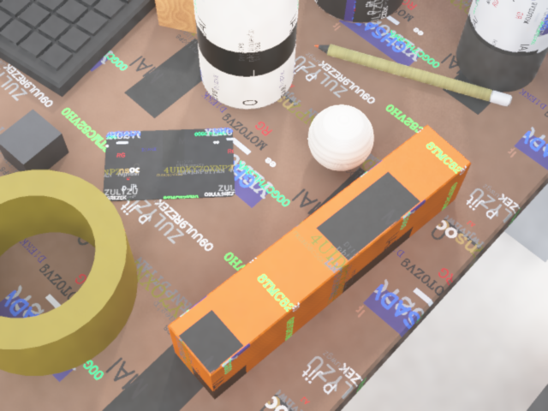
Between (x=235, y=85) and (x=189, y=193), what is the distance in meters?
0.078

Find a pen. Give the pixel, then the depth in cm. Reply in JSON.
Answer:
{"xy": [416, 74], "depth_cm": 56.4}

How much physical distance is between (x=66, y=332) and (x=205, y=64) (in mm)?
204

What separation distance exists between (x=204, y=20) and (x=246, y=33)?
0.094ft

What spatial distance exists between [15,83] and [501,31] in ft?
1.097

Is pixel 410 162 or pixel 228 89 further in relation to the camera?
pixel 228 89

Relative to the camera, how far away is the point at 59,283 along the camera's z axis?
490 mm

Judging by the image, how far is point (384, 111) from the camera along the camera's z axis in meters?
0.557

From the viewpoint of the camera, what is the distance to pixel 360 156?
1.663 feet

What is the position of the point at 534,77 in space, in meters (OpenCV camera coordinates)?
(0.188, -0.092, 0.574)

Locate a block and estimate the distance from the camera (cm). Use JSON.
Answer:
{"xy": [32, 144], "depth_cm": 51.1}

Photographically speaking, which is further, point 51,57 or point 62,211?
point 51,57

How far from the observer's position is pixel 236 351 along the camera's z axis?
42.3cm

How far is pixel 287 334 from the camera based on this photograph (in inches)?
18.36

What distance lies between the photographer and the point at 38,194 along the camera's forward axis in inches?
18.31

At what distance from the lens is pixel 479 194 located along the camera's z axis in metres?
0.526

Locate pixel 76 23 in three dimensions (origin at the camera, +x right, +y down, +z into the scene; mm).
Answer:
(-141, -130, 568)

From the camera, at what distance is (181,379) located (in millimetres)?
463
